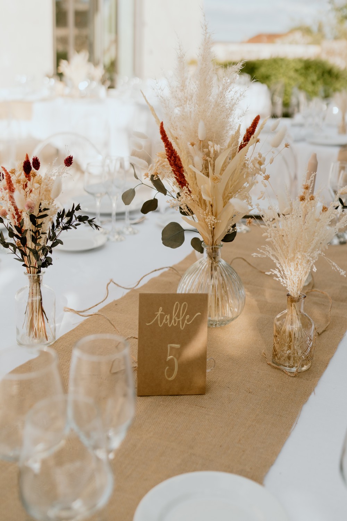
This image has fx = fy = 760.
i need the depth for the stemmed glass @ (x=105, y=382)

~85.5 cm

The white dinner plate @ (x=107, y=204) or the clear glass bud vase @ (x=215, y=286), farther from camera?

The white dinner plate

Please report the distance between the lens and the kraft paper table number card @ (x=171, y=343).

~110.4 cm

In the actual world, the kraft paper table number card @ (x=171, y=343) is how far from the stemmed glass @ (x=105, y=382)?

~26.0 cm

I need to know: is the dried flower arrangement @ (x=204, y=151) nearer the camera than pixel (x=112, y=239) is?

Yep

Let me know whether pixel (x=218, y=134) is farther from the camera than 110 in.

Nope

